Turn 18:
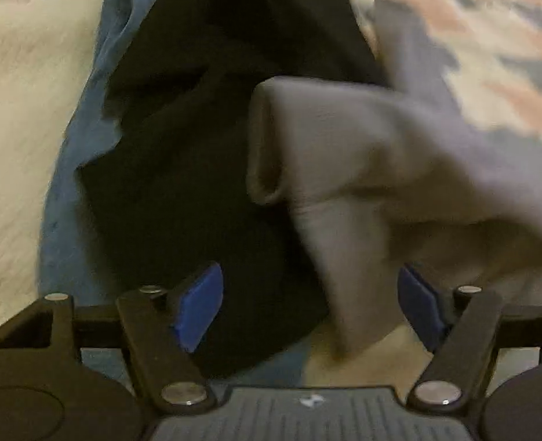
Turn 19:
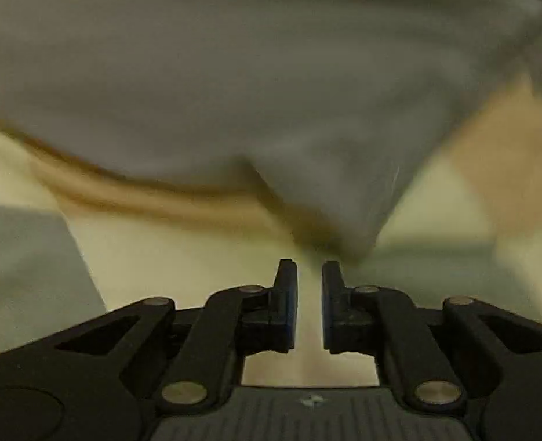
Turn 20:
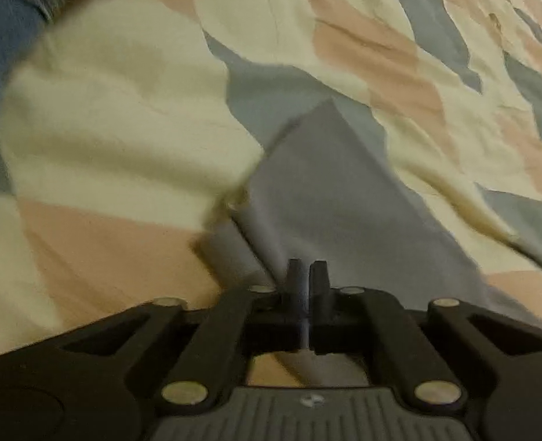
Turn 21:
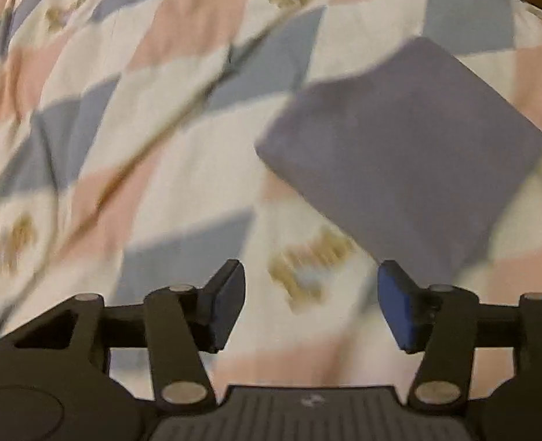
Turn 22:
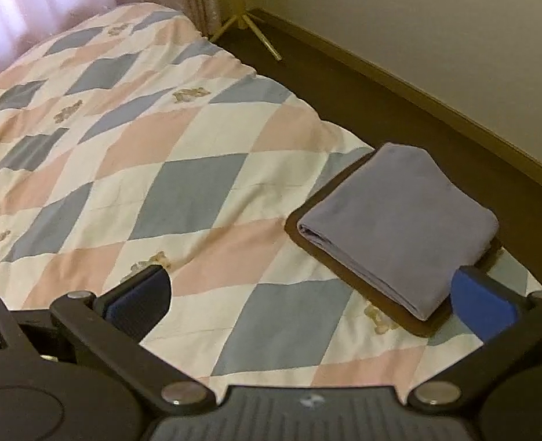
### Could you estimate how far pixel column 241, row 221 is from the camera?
~650 mm

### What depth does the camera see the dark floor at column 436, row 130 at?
~1593 mm

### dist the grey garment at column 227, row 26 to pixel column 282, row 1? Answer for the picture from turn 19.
~44 mm

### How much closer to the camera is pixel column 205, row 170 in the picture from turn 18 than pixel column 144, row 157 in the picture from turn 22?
426 mm

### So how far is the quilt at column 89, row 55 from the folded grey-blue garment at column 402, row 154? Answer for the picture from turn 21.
~414 mm

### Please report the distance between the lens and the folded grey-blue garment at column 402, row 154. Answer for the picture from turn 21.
~365 mm

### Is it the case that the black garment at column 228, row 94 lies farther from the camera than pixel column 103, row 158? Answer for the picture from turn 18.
Yes

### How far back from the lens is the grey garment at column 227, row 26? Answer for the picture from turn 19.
~272 mm

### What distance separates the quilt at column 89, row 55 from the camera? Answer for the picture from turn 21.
~510 mm

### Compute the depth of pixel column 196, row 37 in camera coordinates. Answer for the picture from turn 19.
~268 mm

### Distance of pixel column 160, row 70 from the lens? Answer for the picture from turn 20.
~194 mm

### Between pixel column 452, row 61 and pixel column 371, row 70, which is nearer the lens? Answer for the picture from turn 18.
Pixel column 371, row 70

